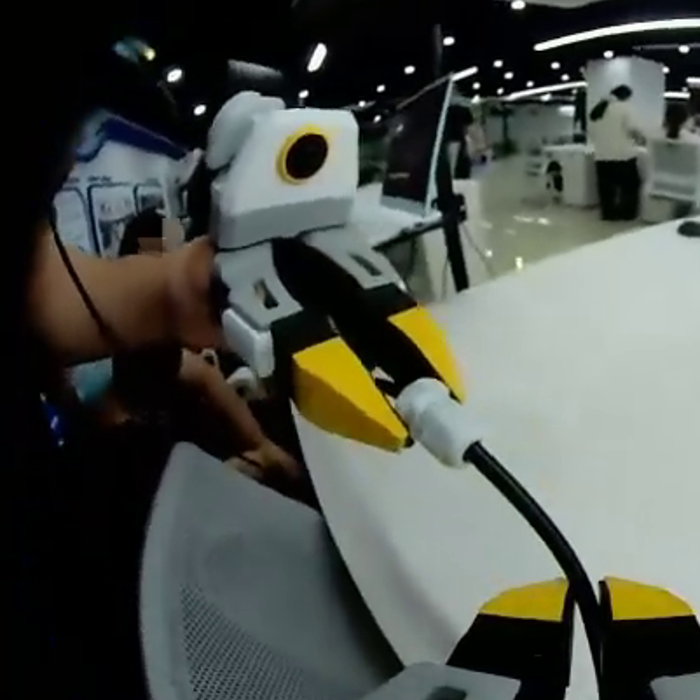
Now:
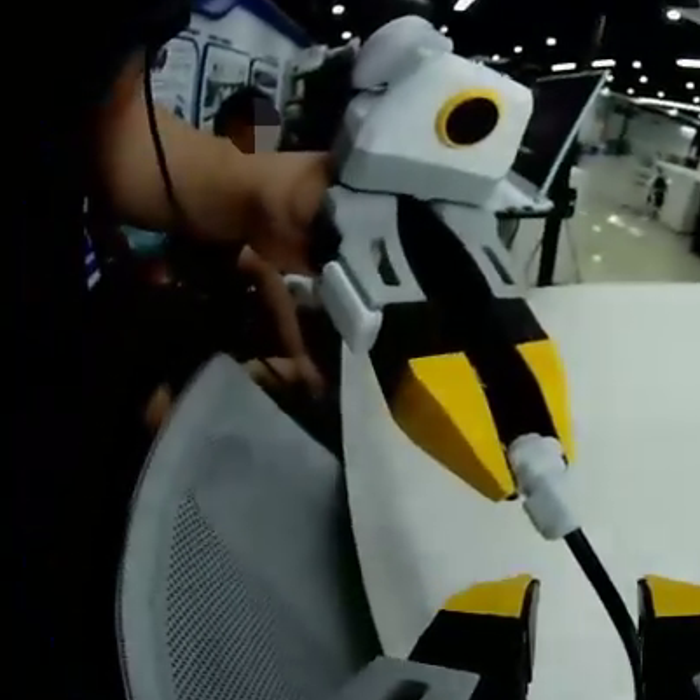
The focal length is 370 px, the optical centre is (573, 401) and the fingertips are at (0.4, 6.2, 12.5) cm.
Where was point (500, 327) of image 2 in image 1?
[372, 310]
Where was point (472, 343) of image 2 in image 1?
[348, 329]
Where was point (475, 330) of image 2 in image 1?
[350, 319]
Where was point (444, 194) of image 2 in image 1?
[306, 225]
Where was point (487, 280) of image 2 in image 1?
[356, 278]
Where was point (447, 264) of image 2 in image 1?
[319, 277]
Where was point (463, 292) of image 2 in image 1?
[335, 293]
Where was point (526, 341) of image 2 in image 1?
[397, 312]
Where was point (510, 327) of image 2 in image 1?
[382, 307]
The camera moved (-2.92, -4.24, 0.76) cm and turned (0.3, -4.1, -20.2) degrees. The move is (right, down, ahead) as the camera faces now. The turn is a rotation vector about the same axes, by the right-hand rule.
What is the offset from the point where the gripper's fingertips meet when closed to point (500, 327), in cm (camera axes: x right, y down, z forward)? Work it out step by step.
Match in image 1: (372, 310)
Lens distortion: too large to triangulate
Depth ≈ 13.1 cm
Right of the camera = (x - centre x) · depth / focal length = (500 - 573) · 13.1 / 370 = -2.6 cm
Down from the camera = (y - centre y) · depth / focal length = (327 - 401) · 13.1 / 370 = -2.6 cm
Offset = (right, down, depth) - fingertips = (-2.6, -2.6, 13.1) - (0.4, 6.2, 12.5) = (-3.0, -8.8, 0.6) cm
Between the fingers? no
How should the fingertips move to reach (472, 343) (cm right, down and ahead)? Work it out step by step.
Match in image 1: (348, 329)
Lens distortion: too large to triangulate
Depth ≈ 13.4 cm
Right of the camera ≈ -3.8 cm
Down from the camera ≈ -2.2 cm
Offset = (right, down, depth) - fingertips = (-3.8, -2.2, 13.4) - (0.4, 6.2, 12.5) = (-4.2, -8.4, 0.9) cm
Between the fingers? no
